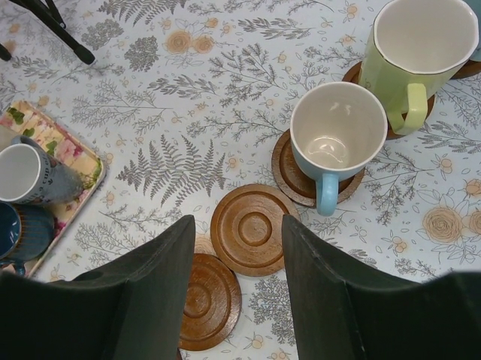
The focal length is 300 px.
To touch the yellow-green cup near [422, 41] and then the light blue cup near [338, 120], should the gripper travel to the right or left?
Left
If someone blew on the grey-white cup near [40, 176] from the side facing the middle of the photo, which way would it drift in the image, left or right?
Left
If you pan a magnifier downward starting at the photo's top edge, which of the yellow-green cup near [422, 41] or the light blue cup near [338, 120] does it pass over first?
The yellow-green cup
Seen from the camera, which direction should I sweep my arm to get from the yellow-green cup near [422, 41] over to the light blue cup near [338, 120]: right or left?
Left
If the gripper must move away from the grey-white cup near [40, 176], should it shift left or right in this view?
Right
